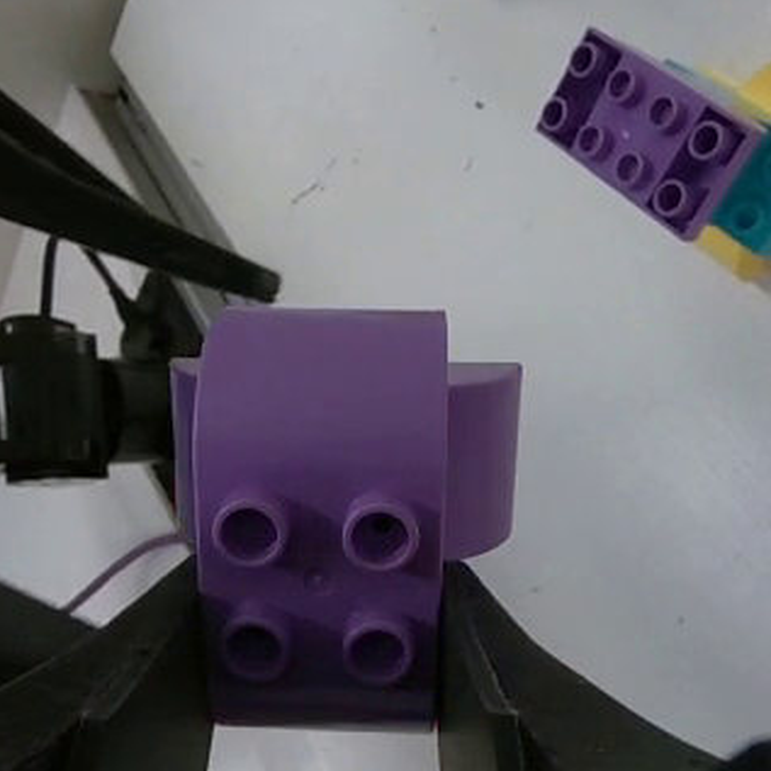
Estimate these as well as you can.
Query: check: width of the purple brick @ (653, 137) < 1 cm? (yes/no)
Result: No.
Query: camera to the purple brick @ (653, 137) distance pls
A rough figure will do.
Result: Approx. 25 cm.
